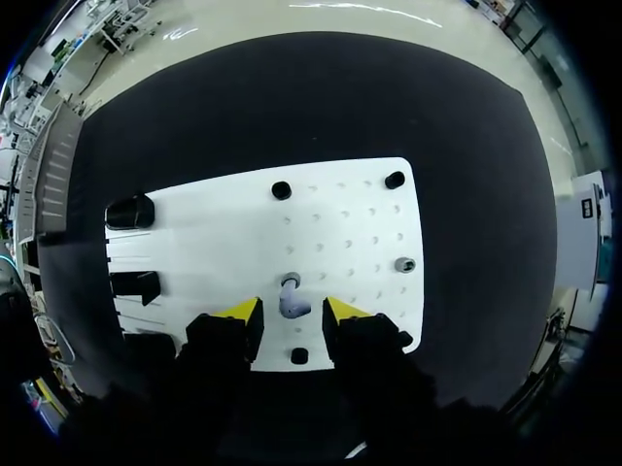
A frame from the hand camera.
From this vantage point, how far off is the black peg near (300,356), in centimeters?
~12.6 cm

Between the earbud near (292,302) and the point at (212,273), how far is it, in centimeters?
~6.8 cm

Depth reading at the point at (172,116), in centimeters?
~15.8 cm

